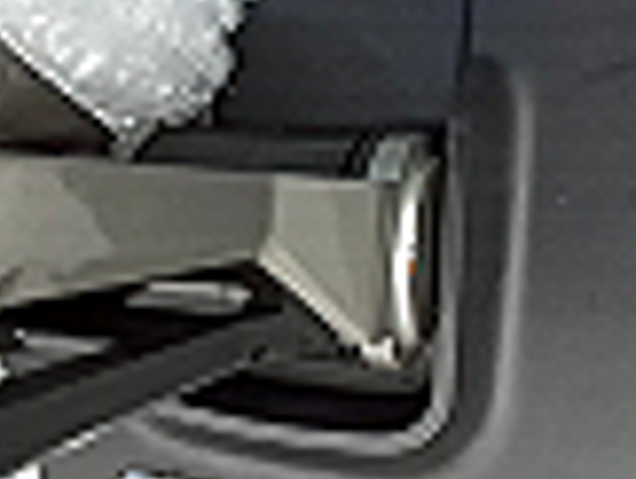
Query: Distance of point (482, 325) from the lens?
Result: approximately 36.2 centimetres
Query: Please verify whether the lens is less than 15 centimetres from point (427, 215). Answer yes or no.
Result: no
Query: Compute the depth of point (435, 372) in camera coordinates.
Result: approximately 35.8 centimetres
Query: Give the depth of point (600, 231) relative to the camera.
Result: approximately 35.0 centimetres
